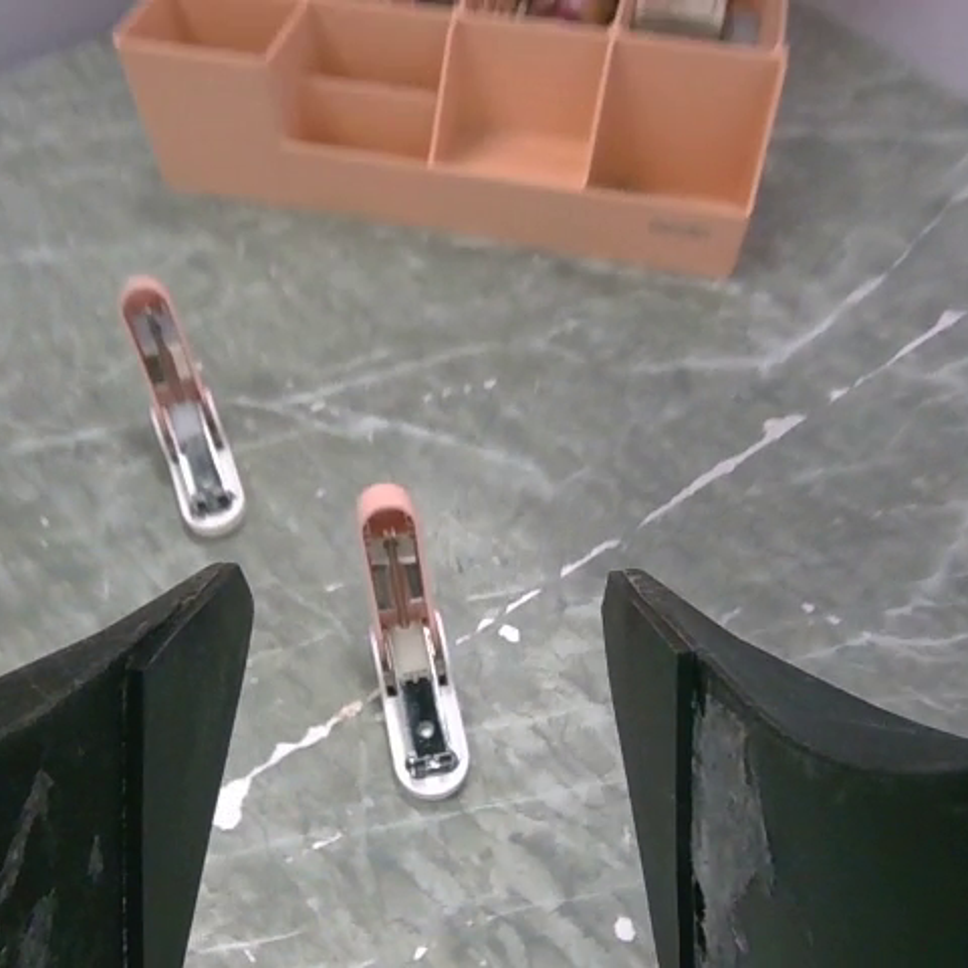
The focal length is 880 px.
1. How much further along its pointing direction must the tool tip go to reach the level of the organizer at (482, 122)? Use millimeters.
382 mm or so.
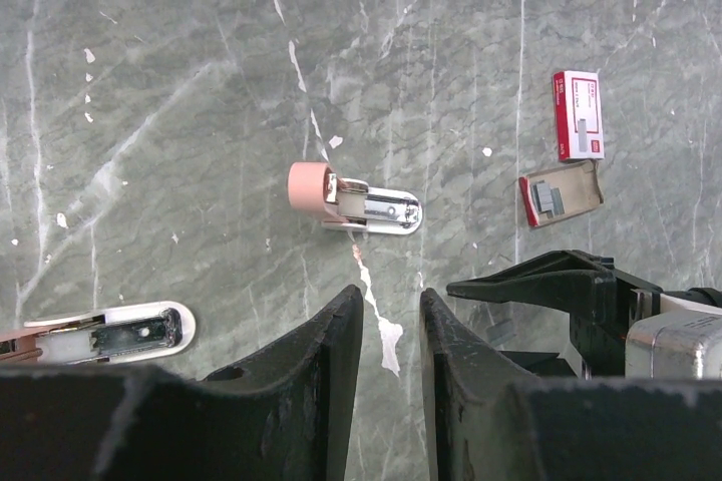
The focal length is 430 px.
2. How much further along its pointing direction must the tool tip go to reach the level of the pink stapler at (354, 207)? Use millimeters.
91 mm or so.
